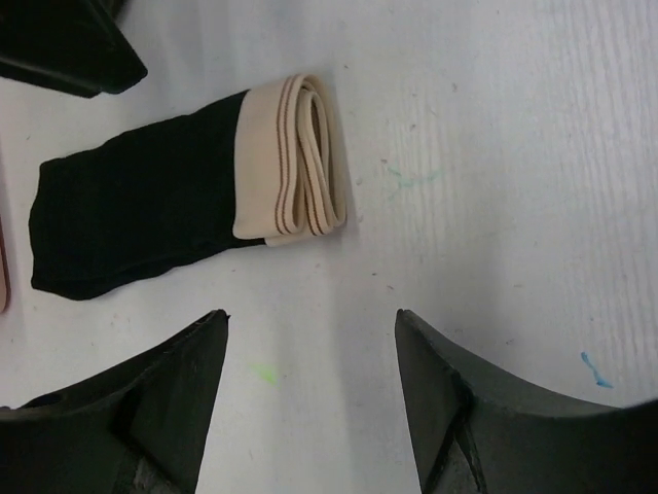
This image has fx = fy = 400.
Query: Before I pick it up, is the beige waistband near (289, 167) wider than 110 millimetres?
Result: No
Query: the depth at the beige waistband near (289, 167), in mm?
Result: 176
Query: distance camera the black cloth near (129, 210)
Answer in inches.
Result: 9.4
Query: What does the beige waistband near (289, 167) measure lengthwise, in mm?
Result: 75
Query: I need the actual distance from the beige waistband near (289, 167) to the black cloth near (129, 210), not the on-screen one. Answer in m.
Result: 0.122
